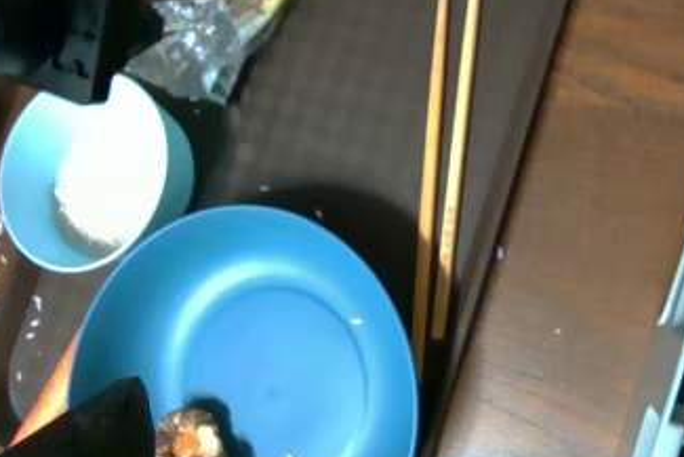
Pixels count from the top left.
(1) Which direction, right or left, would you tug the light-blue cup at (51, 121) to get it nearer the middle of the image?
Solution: right
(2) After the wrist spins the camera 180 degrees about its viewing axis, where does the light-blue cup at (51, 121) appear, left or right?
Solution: right
